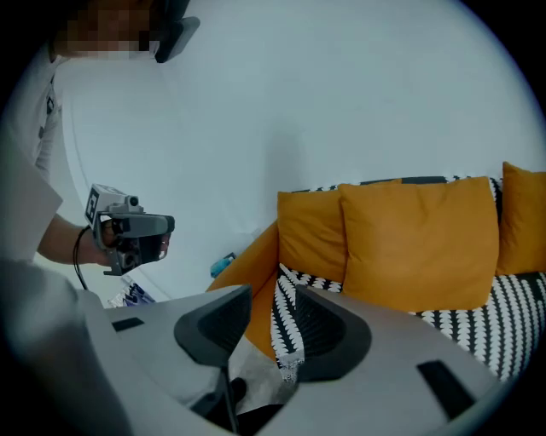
depth of the surface at (327, 112)
Use cm. Tell me briefly.
46.3 cm, roughly.
Compare the surface at (318, 171) with the surface at (325, 108): which one is closer to the camera? Answer in a sentence.
The surface at (325, 108) is nearer the lens.
In three-dimensional space, how far apart are the surface at (283, 219) and the surface at (318, 249) in cm? Tell me briefly.
About 22.5 cm.
Compute the depth of the surface at (318, 266) in camera coordinates. Use cm. Answer in a sentence.
The camera is 50.6 cm from the surface at (318, 266).
Depth reading at the surface at (318, 249) in cm? Tell me briefly.
Around 50.4 cm.
how far away is the surface at (318, 266) from the surface at (327, 112)
Use cm. Tell me briefly.
roughly 68.5 cm
From the camera, how far is the surface at (283, 219) in cm? Answer in a sentence.
It's roughly 63.8 cm from the lens.
Tell me the distance from the viewpoint to the surface at (168, 272). Use cm. Tell me briefly.
Roughly 71.1 cm.
